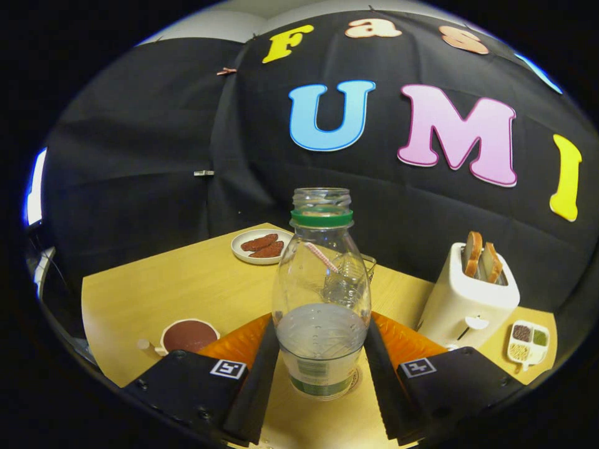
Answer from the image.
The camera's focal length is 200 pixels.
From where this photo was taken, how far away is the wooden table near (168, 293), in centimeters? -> approximately 36.6 cm
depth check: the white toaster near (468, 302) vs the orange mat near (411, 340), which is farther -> the white toaster
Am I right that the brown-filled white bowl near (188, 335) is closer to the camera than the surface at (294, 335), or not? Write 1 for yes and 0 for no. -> 0
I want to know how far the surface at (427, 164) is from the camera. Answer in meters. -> approximately 0.431 m
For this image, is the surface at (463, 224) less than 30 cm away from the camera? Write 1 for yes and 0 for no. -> 0
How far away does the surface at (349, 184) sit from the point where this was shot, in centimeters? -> approximately 59.5 cm
